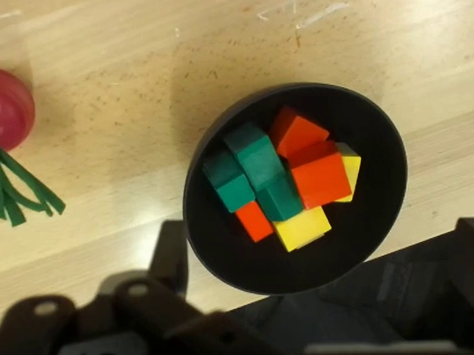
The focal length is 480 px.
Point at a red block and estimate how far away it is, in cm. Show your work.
Position in the image: (318, 171)
Opposite edges: (309, 146), (330, 202)
Apparent size = sqrt((330 - 309)^2 + (202 - 146)^2) = 60 px
Actual size ≈ 4.4 cm
Distance from the camera = focal length * actual size / apparent size = 480 * 4.4 / 60 = 35.2 cm
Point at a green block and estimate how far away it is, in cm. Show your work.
Position in the image: (248, 143)
Opposite edges: (239, 127), (271, 180)
Apparent size = sqrt((271 - 239)^2 + (180 - 127)^2) = 62 px
Actual size ≈ 4.7 cm
Distance from the camera = focal length * actual size / apparent size = 480 * 4.7 / 62 = 36.4 cm
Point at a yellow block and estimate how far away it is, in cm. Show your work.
Position in the image: (306, 227)
Opposite edges: (280, 237), (326, 218)
Apparent size = sqrt((326 - 280)^2 + (237 - 218)^2) = 50 px
Actual size ≈ 4.0 cm
Distance from the camera = focal length * actual size / apparent size = 480 * 4.0 / 50 = 38.4 cm
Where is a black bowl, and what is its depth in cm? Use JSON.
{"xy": [268, 270], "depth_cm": 39.2}
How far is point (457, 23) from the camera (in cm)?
37.7
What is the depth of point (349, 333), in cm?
146.5
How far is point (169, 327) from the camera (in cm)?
9.6
